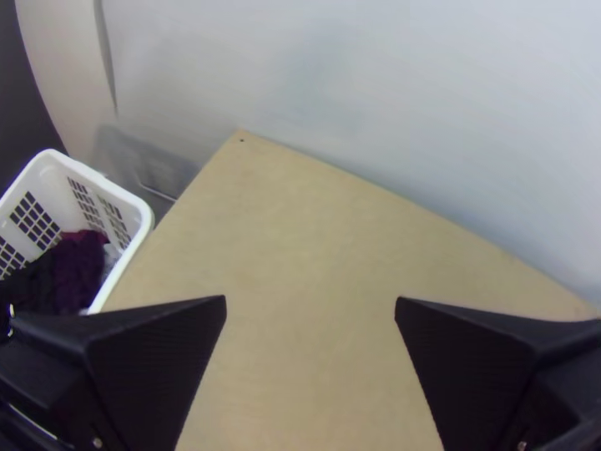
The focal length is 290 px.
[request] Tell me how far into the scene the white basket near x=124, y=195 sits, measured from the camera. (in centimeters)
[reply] 42 centimetres.
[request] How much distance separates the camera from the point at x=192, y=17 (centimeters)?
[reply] 36 centimetres.
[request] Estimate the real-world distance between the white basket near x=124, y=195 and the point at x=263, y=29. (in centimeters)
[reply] 34 centimetres.
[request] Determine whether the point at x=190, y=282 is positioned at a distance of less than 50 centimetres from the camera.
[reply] Yes.
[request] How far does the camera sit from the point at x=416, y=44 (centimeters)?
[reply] 30 centimetres.
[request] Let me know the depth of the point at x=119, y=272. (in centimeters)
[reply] 35 centimetres.
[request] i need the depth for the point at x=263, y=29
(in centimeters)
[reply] 35 centimetres.
